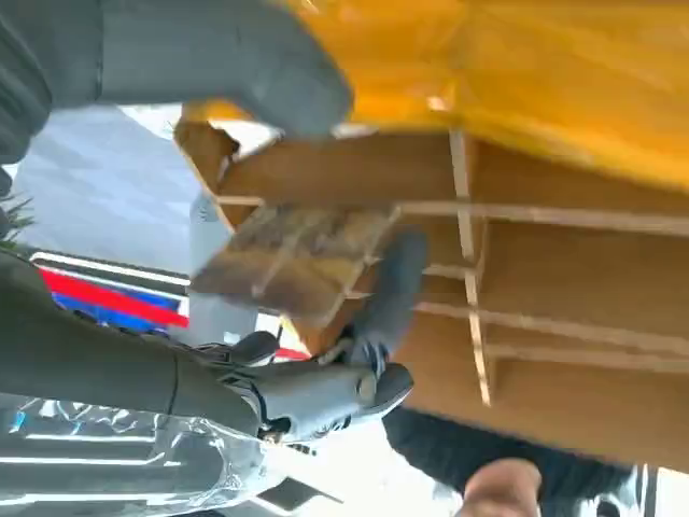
the card at pixel <293, 260> z-depth:
14.3cm
the surface at <600, 229> distance from lens:
16.9cm
the surface at <647, 81> depth estimate:
11.1cm
